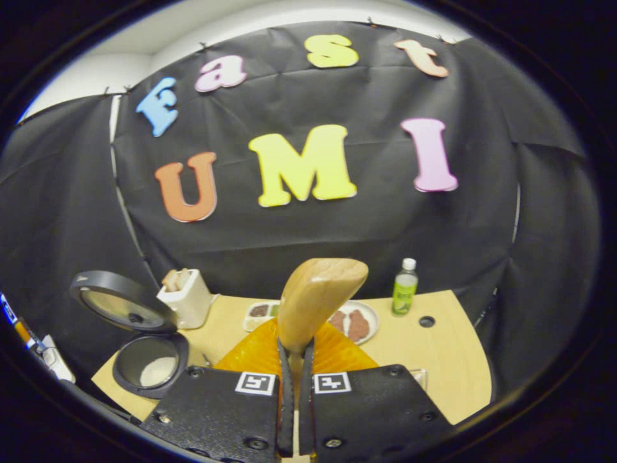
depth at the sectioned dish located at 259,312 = 64.5 cm
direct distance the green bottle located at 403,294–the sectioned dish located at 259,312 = 47.5 cm
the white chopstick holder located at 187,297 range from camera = 52.2 cm
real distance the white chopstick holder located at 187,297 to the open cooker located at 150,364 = 28.2 cm
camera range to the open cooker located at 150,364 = 27.7 cm
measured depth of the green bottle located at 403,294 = 53.5 cm
